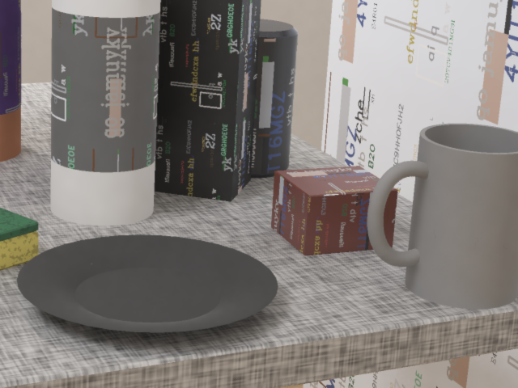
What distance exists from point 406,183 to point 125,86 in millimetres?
530

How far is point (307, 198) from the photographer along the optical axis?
2.741 ft

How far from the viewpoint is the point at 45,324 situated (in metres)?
0.715

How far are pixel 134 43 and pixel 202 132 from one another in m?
0.115

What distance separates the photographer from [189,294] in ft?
2.492

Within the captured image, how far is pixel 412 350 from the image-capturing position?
75.3 cm

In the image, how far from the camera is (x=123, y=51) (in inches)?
33.34

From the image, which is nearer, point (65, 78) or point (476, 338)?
point (476, 338)

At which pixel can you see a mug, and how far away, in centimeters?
(457, 217), 75.8 centimeters

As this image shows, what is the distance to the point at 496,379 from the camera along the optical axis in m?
1.199

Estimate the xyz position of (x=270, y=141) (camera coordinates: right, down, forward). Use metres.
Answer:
(0.010, -0.043, 1.005)

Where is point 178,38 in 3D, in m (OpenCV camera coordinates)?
(-0.060, -0.117, 0.923)

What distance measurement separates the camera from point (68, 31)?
2.775ft

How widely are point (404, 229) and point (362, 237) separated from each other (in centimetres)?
6.3

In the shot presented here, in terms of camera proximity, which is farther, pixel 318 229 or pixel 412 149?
pixel 412 149

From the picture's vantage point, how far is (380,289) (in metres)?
0.796

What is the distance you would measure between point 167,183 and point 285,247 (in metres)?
0.141

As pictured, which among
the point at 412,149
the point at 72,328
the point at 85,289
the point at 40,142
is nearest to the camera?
the point at 72,328
